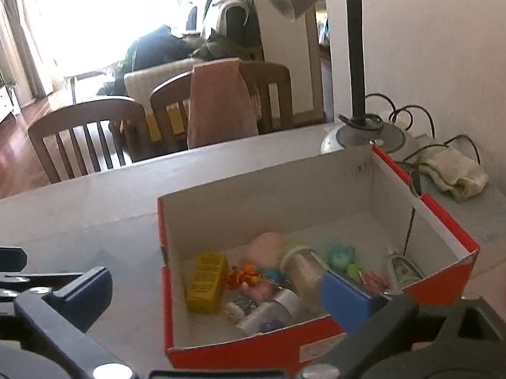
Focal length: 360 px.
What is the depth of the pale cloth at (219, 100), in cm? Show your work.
Physical size ~ 19.4 cm
Opposite edges: (189, 107), (249, 95)
Size in pixels = sqrt((249 - 189)**2 + (107 - 95)**2) = 61 px
Distance from the camera = focal length * physical size / size in pixels = 360 * 19.4 / 61 = 114.5 cm
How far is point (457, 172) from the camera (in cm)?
48.1
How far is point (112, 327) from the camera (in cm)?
39.4
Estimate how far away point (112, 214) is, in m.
0.588
